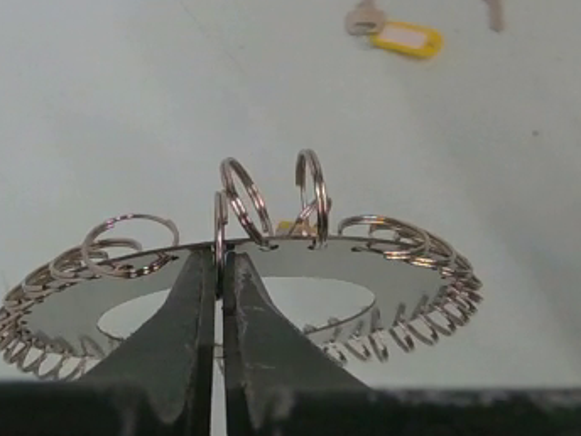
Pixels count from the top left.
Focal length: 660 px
Question: Work out how far point (21, 252) is from the camera's viewpoint. In inches, please. Round it. Digits only.
Answer: 16

Question: So how far away from us is point (379, 130) in this picture? In inches, please. Round it. Digits only.
Answer: 17

Question: Give me the range from the camera to point (38, 102). In inches, please. Round it. Digits only.
Answer: 18

Question: Could you check if point (100, 124) is closer to the camera than 10 in?
Answer: No

